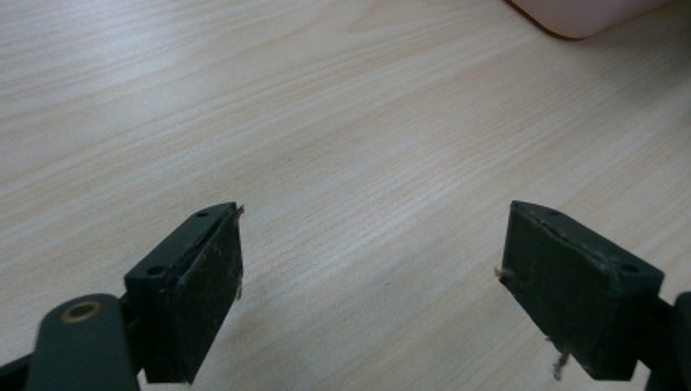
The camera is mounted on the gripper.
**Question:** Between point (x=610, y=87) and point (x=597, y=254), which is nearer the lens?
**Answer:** point (x=597, y=254)

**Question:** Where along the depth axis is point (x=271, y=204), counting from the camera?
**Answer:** around 13.7cm

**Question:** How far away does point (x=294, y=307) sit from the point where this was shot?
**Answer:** around 11.9cm

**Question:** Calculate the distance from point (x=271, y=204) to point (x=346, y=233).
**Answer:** around 3.1cm

